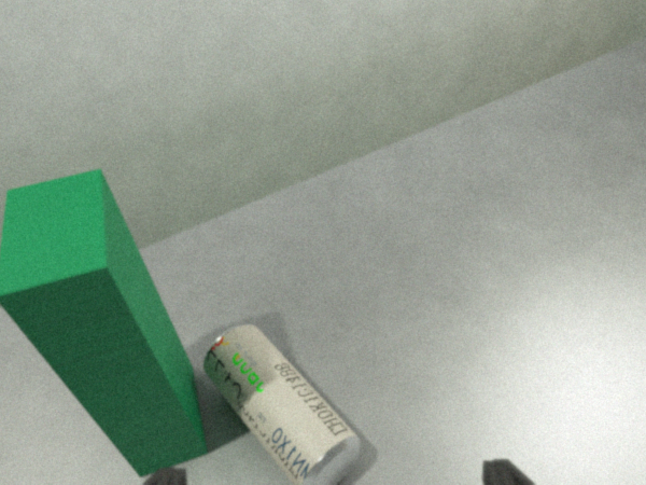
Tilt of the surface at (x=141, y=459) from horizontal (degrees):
90 deg
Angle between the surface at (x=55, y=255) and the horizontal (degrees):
0 deg
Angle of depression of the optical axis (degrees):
47 deg
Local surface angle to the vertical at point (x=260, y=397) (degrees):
65 deg
